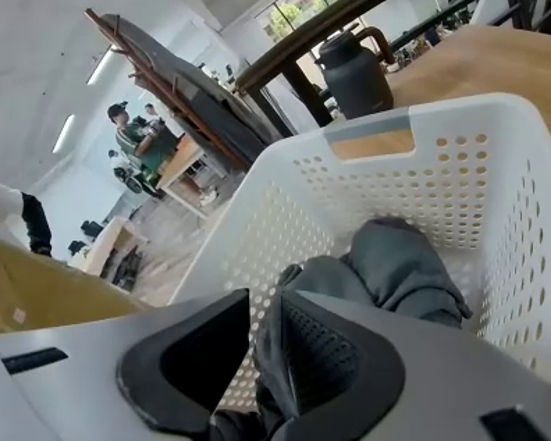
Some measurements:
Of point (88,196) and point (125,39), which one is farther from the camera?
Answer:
Point (88,196).
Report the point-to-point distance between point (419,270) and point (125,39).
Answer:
About 1146 mm.
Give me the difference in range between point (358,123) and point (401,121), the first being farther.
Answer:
About 24 mm.
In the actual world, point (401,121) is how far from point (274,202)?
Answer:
About 161 mm.
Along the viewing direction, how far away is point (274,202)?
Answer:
About 252 mm.
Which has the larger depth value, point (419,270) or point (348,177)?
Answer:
Point (348,177).
